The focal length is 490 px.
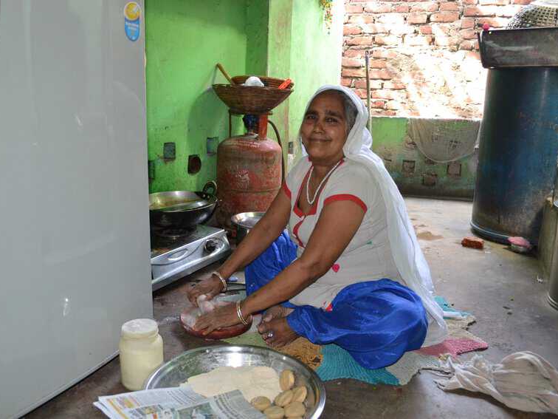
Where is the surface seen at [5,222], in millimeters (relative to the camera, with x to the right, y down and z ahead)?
(-744, 34, 1316)

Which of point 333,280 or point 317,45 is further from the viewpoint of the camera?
point 317,45

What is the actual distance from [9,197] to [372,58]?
17.5 ft

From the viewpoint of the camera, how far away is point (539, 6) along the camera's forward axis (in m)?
3.34

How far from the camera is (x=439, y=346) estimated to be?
2043mm

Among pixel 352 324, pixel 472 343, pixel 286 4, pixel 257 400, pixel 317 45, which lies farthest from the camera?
pixel 317 45

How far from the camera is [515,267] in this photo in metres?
3.15

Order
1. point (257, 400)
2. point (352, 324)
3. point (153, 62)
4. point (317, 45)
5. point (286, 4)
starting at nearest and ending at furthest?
point (257, 400) → point (352, 324) → point (153, 62) → point (286, 4) → point (317, 45)

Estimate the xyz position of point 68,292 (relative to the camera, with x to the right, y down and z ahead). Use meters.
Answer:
(-0.67, 0.26, 1.55)

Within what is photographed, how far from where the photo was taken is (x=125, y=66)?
1.67m

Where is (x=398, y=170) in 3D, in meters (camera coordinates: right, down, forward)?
(1.37, -0.45, 5.62)

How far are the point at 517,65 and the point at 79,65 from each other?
9.76 feet

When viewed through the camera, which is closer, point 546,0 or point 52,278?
point 52,278

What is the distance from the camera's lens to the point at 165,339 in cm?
207

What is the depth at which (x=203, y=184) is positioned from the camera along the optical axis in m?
3.60

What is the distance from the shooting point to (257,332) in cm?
211

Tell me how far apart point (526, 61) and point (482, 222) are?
48.7 inches

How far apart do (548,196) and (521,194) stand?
0.17 m

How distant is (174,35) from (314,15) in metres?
2.47

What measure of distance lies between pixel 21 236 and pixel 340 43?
5386 millimetres

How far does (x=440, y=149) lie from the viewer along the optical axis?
17.6 ft

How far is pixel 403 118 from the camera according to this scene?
218 inches

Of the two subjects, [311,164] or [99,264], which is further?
[311,164]
